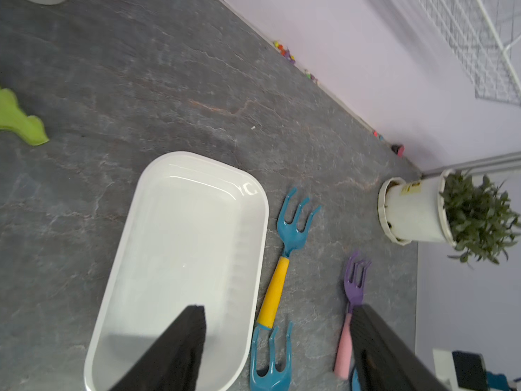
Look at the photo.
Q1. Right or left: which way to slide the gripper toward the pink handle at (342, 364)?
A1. right

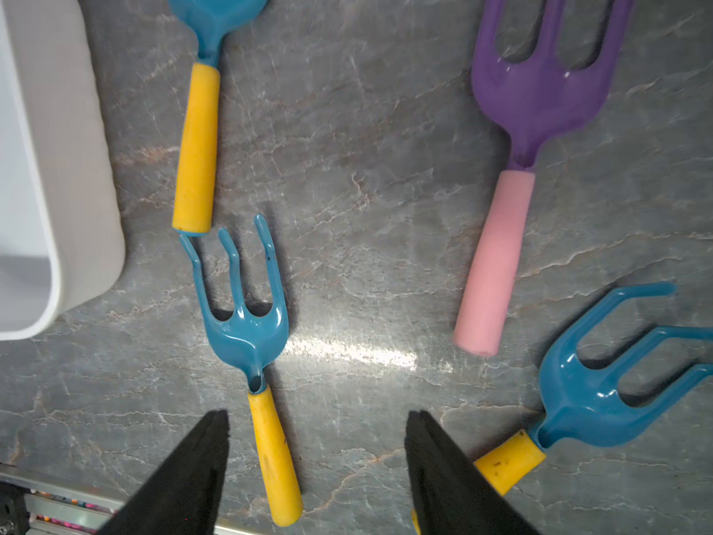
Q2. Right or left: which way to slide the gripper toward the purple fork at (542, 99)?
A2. right

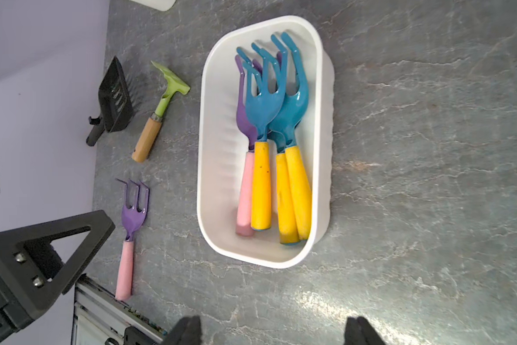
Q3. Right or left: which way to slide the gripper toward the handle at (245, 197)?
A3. left

